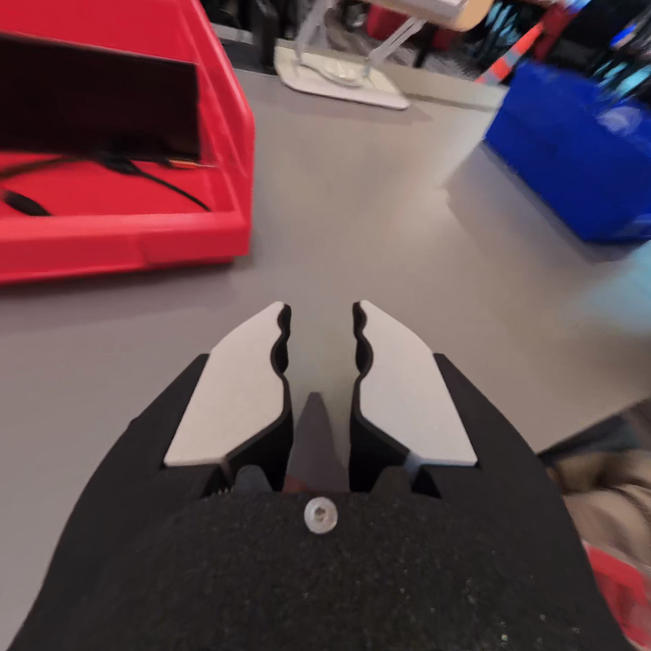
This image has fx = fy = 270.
Query: What's farther from the viewpoint: point x=141, y=164 or the red bin at x=232, y=105?
Result: Point x=141, y=164.
Query: Tell me the distance from the viewpoint to point x=318, y=239. Roughly is fine.
Result: 25 centimeters.
Query: Tell me the distance from the viewpoint to point x=31, y=214. Roughly is fine.
Result: 19 centimeters.
Query: Need to know if point x=553, y=341 is further from the camera than point x=306, y=458. True or false?
Result: True.
